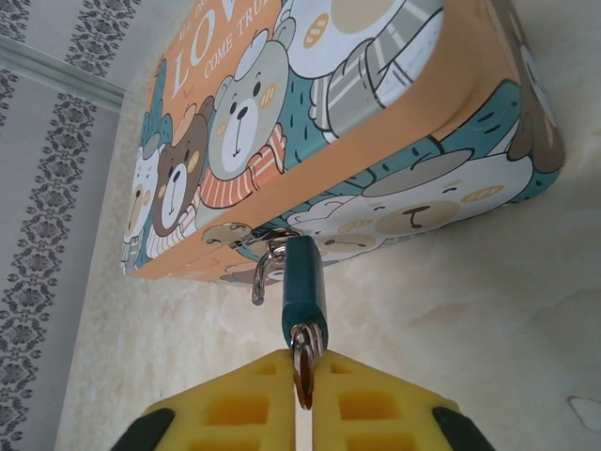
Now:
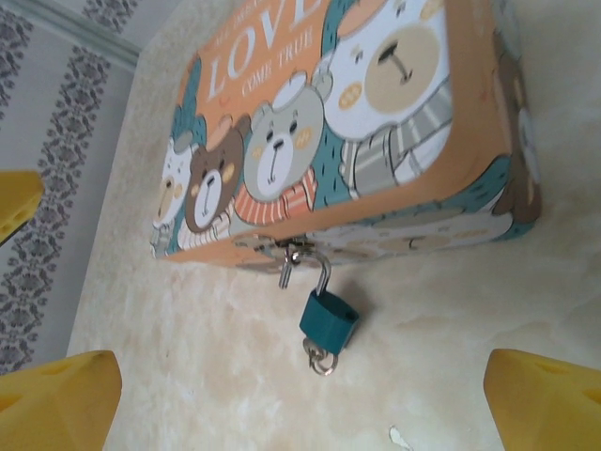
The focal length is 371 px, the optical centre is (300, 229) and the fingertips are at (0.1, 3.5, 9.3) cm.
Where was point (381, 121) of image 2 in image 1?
[354, 42]
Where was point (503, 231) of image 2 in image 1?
[522, 187]
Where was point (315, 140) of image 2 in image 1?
[280, 93]
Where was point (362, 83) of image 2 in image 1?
[328, 12]
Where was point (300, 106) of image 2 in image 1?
[263, 64]
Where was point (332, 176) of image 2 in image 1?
[303, 124]
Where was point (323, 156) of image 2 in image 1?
[290, 106]
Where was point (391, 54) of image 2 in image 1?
out of view
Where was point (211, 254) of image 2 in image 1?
[187, 263]
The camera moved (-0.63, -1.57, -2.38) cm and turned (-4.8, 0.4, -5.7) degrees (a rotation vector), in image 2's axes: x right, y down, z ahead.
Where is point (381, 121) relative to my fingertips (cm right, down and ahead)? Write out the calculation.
In image 1: (354, 42)
Lens distortion: small
Without the rotation = (354, 42) rotated by (4.8, -0.4, 5.7) degrees = (375, 8)
Disparity in y = 8 - 121 = -113 px
Pixels from centre = 8 - 229 = -221 px
Depth = (focal length * move down - pixels from centre * move ahead) / disparity = (371 * (-1.57) - (-221) * (-2.38)) / (-113) = (-582.47 - 525.98) / (-113) = -1108.45 / (-113) = 9.8 cm
Right of the camera = (x - centre x) * depth / focal length = (381 - 300) * 9.8 / 371 = 2.1 cm
Down from the camera = (y - centre y) * depth / focal length = (121 - 229) * 9.8 / 371 = -2.9 cm
Offset = (right, down, depth) - fingertips = (2.1, -2.9, 9.8) - (0.1, 3.5, 9.3) = (2.0, -6.4, 0.5) cm
Between the fingers? no
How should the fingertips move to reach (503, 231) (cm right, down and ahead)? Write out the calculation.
In image 1: (522, 187)
Lens distortion: small
Without the rotation = (522, 187) rotated by (4.8, -0.4, 5.7) degrees = (525, 178)
Disparity in y = 178 - 231 = -53 px
Pixels from centre = 178 - 229 = -51 px
Depth = (focal length * move down - pixels from centre * move ahead) / disparity = (371 * (-1.57) - (-51) * (-2.38)) / (-53) = (-582.47 - 121.38) / (-53) = -703.85 / (-53) = 13.3 cm
Right of the camera = (x - centre x) * depth / focal length = (503 - 300) * 13.3 / 371 = 7.3 cm
Down from the camera = (y - centre y) * depth / focal length = (231 - 229) * 13.3 / 371 = 0.1 cm
Offset = (right, down, depth) - fingertips = (7.3, 0.1, 13.3) - (0.1, 3.5, 9.3) = (7.2, -3.4, 4.0) cm
Between the fingers? no
